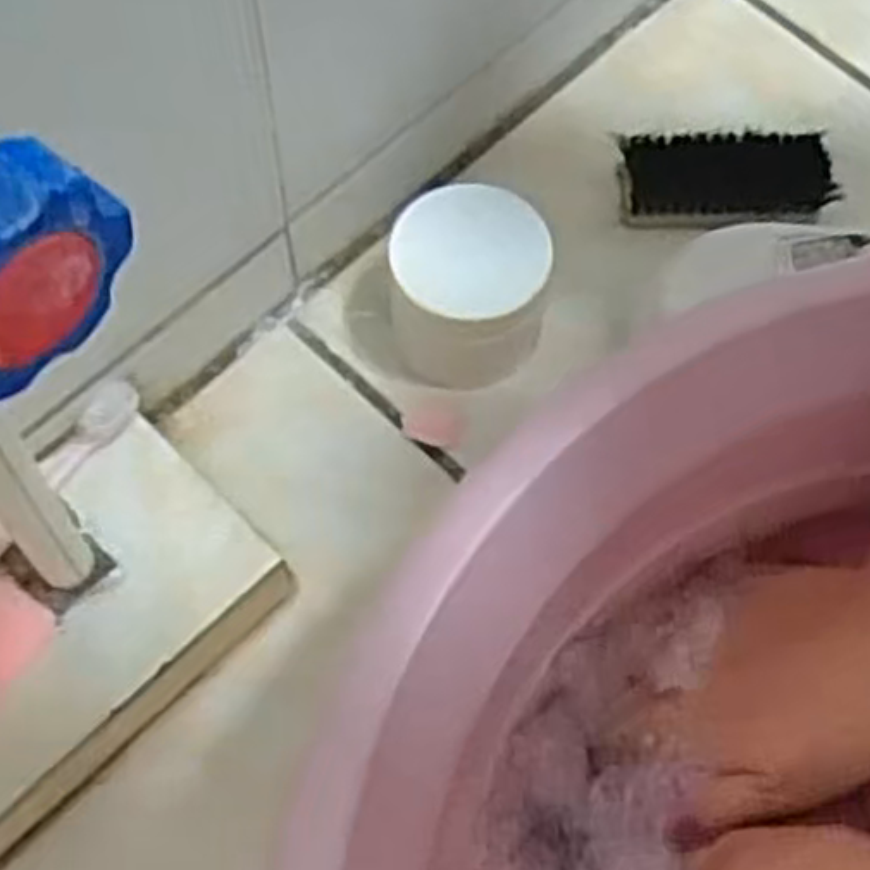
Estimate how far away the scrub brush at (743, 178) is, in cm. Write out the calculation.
Edges: (618, 184), (834, 174)
Actual size across the line of sight ≈ 10.6 cm
Apparent size = √((834 - 618)² + (184 - 174)²) = 216 px
Focal length ≈ 1290 px
Distance = focal length · actual size / apparent size = 1290 · 10.6 / 216 = 63.3 cm
